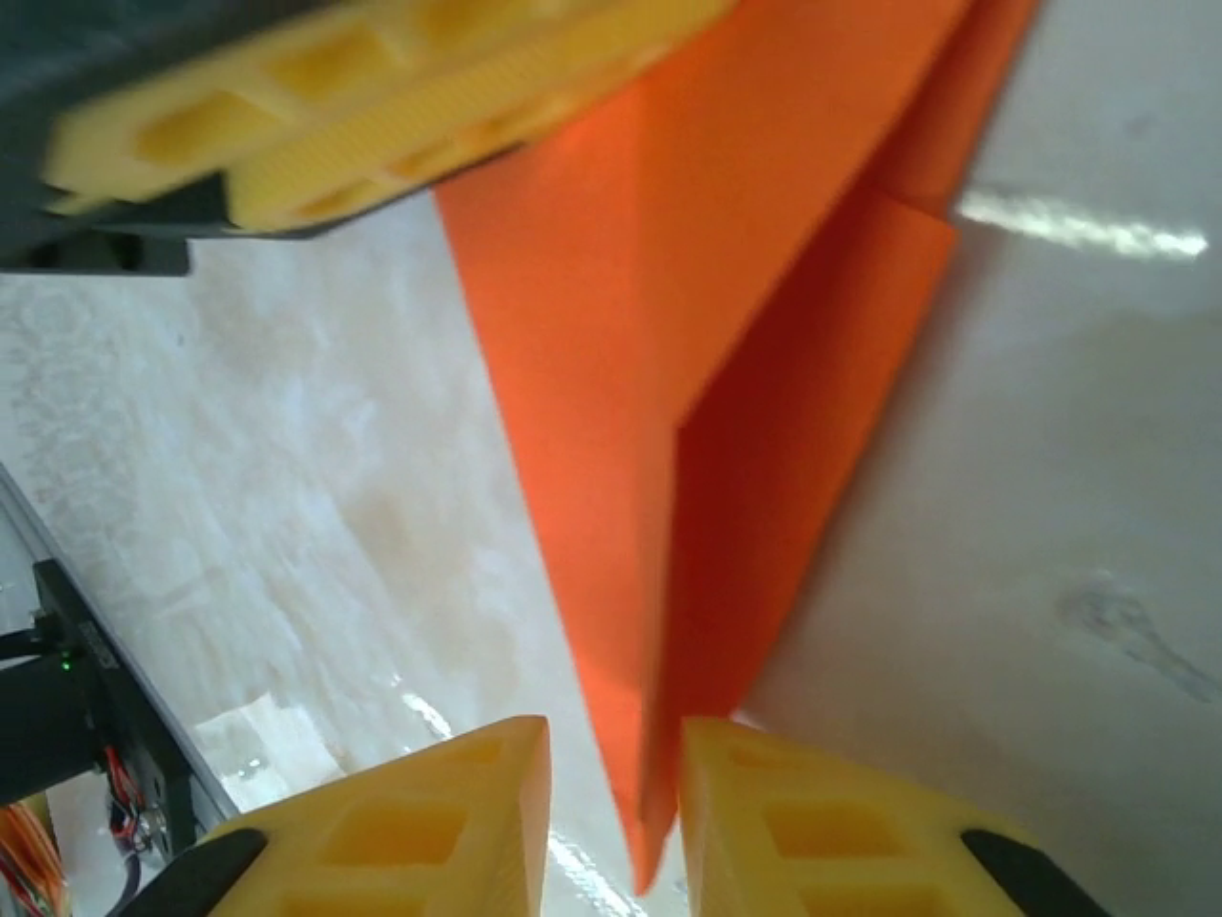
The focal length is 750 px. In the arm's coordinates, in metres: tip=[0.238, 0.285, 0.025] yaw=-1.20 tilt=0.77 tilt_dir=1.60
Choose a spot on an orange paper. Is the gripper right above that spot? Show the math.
Orange paper: pixel (701, 272)
Spot straight below the gripper: (659, 722)
Offset right in the image: about 0.003 m
Offset up in the image: about 0.058 m
Image right, in the arm's axes = (cos(yaw), sin(yaw)) = (cos(-1.20), sin(-1.20)) = (0.362, -0.932)
Image up, in the arm's axes = (-sin(yaw), cos(yaw)) = (0.932, 0.362)
Move = offset right * image right + offset up * image up = 0.003 * (0.362, -0.932) + 0.058 * (0.932, 0.362) = (0.055, 0.018) m
Goal = tip + move = (0.238, 0.285) + (0.055, 0.018) = (0.293, 0.303) m
Distance to move = sqrt(0.055^2 + 0.018^2) = 0.058 m
Lined up (within 0.02 m)? 0.058 >= 0.02, so no
